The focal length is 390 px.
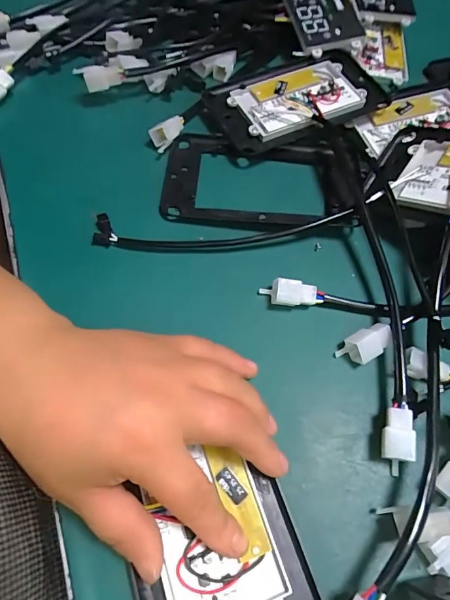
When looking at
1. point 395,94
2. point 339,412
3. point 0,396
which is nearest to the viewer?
point 0,396

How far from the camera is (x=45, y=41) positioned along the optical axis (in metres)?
0.37

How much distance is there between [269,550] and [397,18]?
48.7cm

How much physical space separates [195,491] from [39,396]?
8.5cm

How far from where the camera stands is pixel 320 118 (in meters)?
0.33

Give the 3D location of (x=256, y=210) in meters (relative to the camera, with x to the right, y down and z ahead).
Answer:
(0.024, -0.071, 0.309)

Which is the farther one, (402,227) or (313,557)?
(402,227)

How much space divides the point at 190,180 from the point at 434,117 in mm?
232

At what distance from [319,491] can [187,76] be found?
358mm

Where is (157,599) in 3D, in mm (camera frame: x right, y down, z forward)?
(-34, 152, 200)

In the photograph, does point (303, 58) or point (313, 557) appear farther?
point (303, 58)

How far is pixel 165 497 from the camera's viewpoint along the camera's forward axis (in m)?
0.18

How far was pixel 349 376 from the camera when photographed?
10.35 inches

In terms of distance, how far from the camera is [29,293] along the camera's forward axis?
0.732 ft

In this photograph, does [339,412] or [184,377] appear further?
[339,412]

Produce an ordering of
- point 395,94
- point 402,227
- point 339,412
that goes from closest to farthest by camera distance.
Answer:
point 339,412 < point 402,227 < point 395,94

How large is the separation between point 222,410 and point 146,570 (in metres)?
0.09

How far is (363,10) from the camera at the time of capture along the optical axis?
39.0 centimetres

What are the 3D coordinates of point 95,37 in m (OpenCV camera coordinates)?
(-0.119, -0.241, 0.362)

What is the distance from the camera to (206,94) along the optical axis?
358mm

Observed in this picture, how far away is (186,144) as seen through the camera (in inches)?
13.27

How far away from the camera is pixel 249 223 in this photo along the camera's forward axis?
30.3cm

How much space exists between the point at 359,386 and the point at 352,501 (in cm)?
6.9
